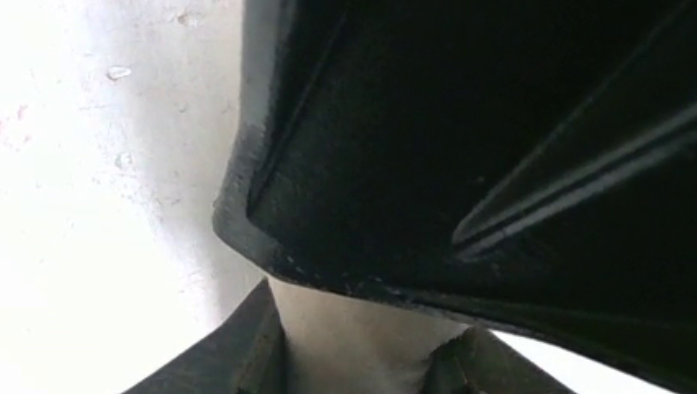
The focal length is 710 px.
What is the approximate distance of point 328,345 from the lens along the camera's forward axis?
0.358ft

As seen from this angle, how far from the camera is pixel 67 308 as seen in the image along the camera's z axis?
0.152 m

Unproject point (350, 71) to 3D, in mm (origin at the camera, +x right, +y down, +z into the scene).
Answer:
(0, -11, 62)

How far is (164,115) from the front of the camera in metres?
0.139

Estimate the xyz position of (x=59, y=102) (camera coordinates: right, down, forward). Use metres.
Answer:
(-0.053, -0.018, 0.133)

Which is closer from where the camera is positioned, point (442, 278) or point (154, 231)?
point (442, 278)

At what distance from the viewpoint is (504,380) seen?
0.088 m

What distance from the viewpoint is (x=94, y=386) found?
162mm

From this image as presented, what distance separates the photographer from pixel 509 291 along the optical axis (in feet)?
0.228

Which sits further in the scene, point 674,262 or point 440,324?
point 440,324

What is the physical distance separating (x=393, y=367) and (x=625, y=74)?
0.068m

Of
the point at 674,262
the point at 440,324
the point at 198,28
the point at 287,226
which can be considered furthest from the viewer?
the point at 198,28

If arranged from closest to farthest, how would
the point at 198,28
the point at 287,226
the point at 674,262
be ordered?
the point at 674,262, the point at 287,226, the point at 198,28

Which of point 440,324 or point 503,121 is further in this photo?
point 440,324

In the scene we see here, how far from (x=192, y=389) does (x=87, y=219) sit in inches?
2.77

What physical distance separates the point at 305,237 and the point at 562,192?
3.0cm

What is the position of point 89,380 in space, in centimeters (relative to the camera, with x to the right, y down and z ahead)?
(-5.8, 4.1, 16.1)

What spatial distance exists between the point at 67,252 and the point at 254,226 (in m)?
0.079

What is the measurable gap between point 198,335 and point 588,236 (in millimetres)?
119

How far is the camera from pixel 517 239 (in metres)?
0.065

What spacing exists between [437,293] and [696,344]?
0.025 m

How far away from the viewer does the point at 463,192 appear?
6.5cm

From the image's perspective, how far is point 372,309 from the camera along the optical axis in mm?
103
